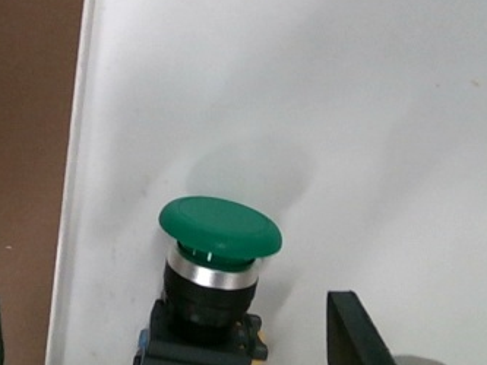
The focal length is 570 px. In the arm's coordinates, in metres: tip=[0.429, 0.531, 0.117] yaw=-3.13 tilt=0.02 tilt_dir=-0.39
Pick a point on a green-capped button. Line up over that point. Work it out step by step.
Green-capped button: pixel (221, 234)
Spot straight below the gripper: (165, 292)
Offset right in the image ≈ 0.017 m
Offset up in the image ≈ 0.020 m
Image right, in the arm's axes = (cos(yaw), sin(yaw)) = (cos(-3.13), sin(-3.13)) = (-1.000, -0.012)
Image up, in the arm's axes = (-sin(yaw), cos(yaw)) = (0.012, -1.000)
Move = offset right · image right + offset up · image up = 0.017 · (-1.000, -0.012) + 0.020 · (0.012, -1.000) = (-0.017, -0.020) m
Goal = tip + move = (0.429, 0.531) + (-0.017, -0.020) = (0.412, 0.511) m
Distance to move = √((-0.017)² + (-0.020)²) = 0.026 m
Lined up already (within 0.02 m)? 0.026 ≥ 0.02, so no
